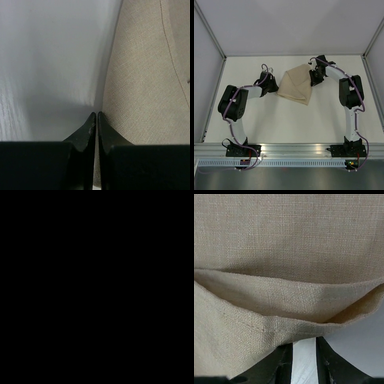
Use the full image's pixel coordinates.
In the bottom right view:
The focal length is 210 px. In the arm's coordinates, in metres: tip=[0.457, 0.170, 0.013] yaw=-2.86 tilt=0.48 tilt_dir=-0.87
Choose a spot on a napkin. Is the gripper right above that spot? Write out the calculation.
Napkin: at (286, 238)
Going straight down, the gripper lands at: (302, 330)
Error right in the image ≈ -0.011 m
Error up in the image ≈ 0.062 m
Image right, in the arm's axes = (cos(yaw), sin(yaw)) = (cos(-2.86), sin(-2.86)) = (-0.961, -0.278)
Image up, in the arm's axes = (-sin(yaw), cos(yaw)) = (0.278, -0.961)
Move = error right * image right + error up * image up = -0.011 * (-0.961, -0.278) + 0.062 * (0.278, -0.961) = (0.028, -0.057) m
Goal = tip + move = (0.457, 0.170) + (0.028, -0.057) = (0.485, 0.113) m
Distance to move = sqrt(0.028^2 + (-0.057)^2) = 0.064 m
Lined up (within 0.02 m)? 0.064 >= 0.02, so no
